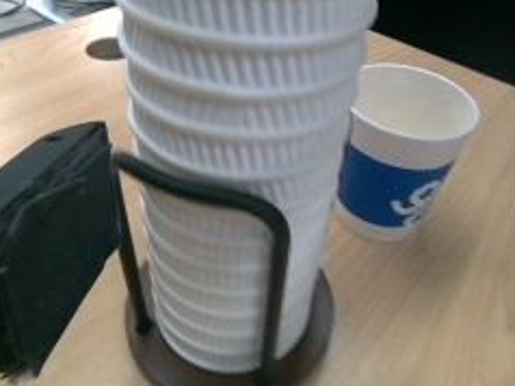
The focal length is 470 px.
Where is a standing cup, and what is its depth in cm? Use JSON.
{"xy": [412, 161], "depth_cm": 25.1}
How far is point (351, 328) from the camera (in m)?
0.252
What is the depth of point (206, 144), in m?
0.137
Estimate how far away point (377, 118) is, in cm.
30.5
